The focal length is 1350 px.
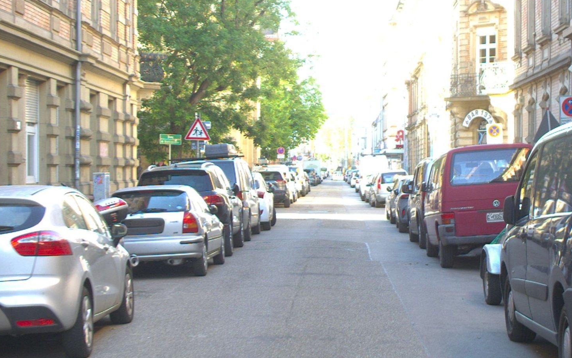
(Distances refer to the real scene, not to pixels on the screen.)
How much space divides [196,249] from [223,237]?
3.95ft

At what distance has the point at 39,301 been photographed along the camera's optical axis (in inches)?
416

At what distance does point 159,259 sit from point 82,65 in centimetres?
1407

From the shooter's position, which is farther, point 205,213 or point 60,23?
point 60,23

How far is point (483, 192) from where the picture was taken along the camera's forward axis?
2132 centimetres

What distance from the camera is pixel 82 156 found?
32.6 meters

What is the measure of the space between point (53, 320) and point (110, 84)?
2580cm

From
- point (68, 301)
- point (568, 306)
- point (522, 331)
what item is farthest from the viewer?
point (522, 331)

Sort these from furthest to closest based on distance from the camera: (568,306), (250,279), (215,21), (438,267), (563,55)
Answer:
1. (215,21)
2. (563,55)
3. (438,267)
4. (250,279)
5. (568,306)

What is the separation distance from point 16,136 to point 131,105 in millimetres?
12507

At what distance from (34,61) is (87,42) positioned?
5279 mm

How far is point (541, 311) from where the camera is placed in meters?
10.8

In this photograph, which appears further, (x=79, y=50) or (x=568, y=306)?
(x=79, y=50)

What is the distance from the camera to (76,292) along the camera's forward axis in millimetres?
10752

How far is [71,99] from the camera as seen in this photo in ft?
102

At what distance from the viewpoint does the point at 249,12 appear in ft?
178

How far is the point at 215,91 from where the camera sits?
58.6 metres

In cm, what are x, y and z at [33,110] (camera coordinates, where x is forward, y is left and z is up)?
(2844, 533, 143)

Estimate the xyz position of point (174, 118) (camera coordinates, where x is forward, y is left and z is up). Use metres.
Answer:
(62.87, 5.19, 2.79)

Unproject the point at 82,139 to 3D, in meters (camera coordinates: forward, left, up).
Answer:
(32.76, 4.95, 0.96)

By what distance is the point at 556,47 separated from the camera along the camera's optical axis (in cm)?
3596

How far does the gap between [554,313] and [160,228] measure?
1031cm

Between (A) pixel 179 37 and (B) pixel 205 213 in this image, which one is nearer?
(B) pixel 205 213
